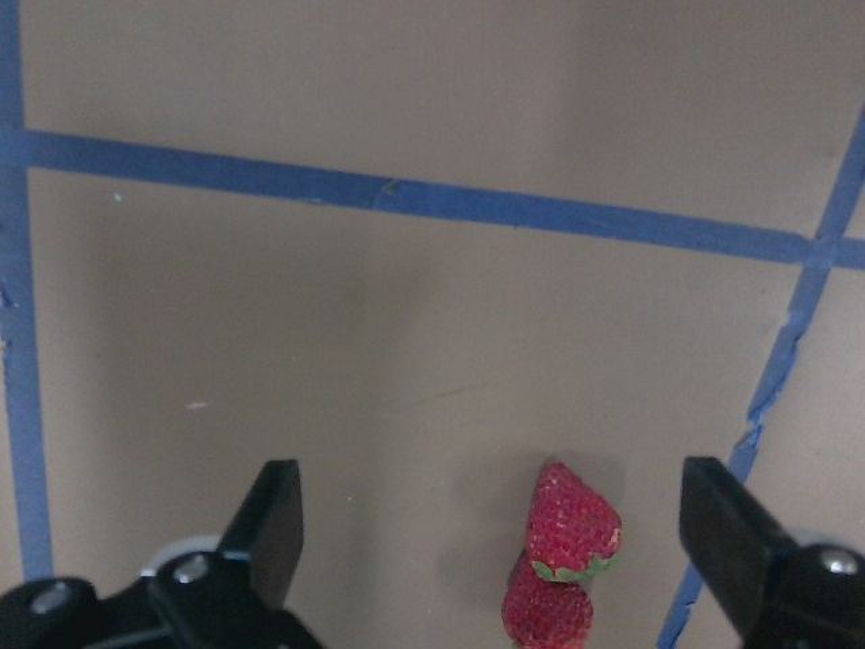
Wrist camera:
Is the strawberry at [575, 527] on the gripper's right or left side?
Right
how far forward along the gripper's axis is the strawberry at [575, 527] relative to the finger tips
~0.037m
